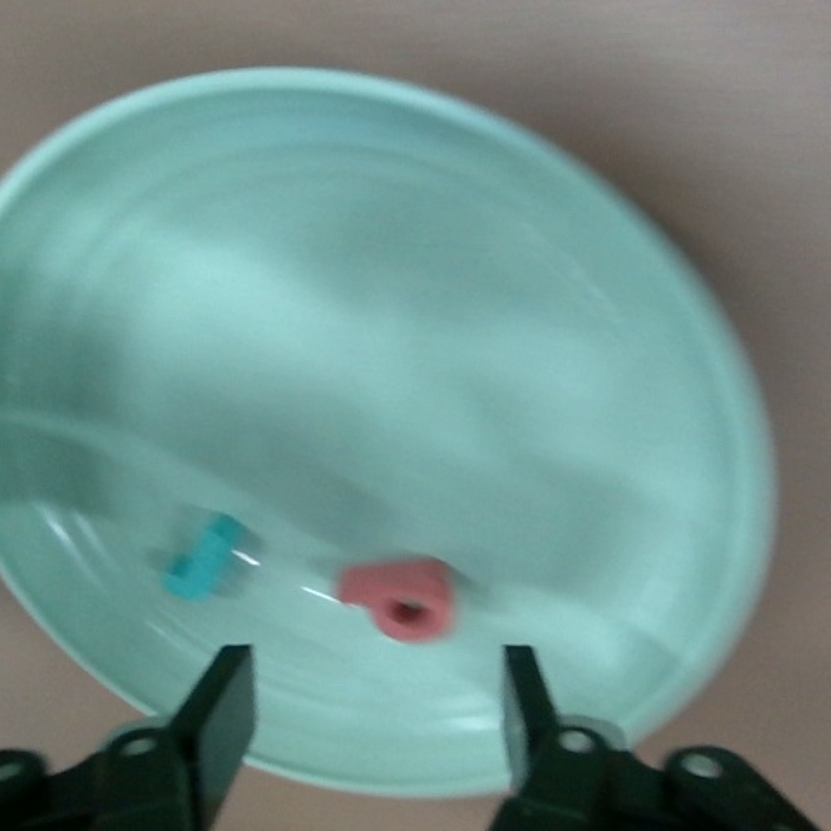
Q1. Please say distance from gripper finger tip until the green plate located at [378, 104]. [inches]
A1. 5.0 inches

